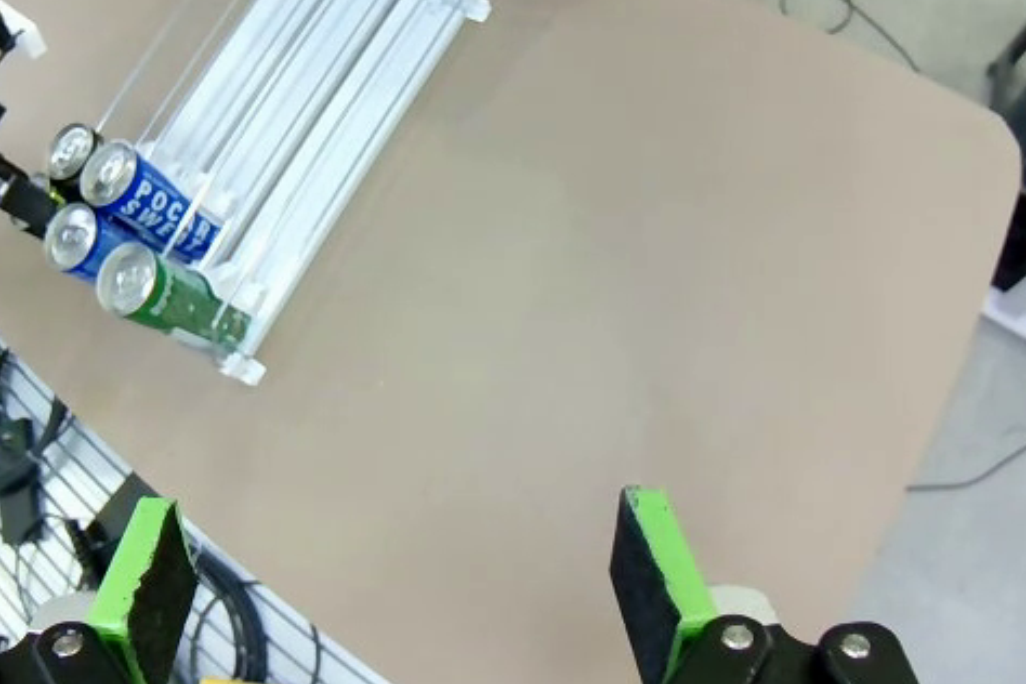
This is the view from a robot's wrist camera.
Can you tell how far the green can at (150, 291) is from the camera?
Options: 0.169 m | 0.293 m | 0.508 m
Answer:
0.508 m
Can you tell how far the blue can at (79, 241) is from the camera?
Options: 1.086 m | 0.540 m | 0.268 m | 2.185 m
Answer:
0.540 m
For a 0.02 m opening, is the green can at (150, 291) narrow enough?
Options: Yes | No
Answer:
No
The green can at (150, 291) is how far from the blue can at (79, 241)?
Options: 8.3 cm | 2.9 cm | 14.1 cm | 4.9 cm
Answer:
8.3 cm
